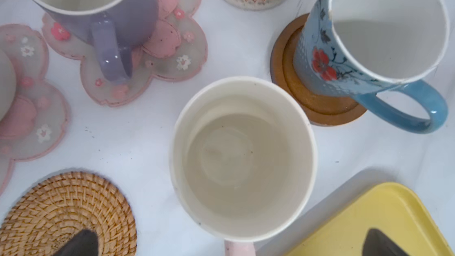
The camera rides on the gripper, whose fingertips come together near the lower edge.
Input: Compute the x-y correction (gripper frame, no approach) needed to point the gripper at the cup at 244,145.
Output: It's 0.014 m to the right and 0.064 m down in the gripper's frame.
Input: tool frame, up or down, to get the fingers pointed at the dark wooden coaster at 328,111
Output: Move the gripper down.
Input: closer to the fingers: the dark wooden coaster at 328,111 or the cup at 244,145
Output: The cup is nearer.
